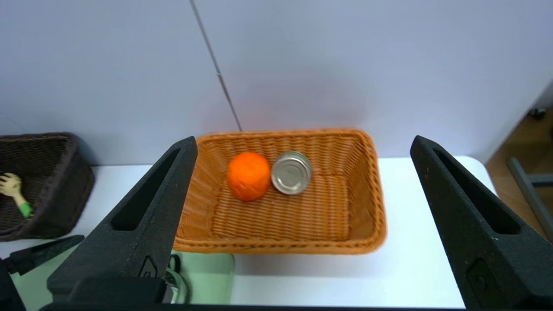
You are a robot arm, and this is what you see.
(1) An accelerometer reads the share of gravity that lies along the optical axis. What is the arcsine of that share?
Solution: 51°.
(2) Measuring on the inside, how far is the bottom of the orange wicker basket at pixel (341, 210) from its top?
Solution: 8.4 centimetres.
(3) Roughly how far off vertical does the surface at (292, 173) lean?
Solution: 49°.
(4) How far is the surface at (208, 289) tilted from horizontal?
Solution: 2°.
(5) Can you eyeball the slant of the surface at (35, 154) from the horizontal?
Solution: 85°.
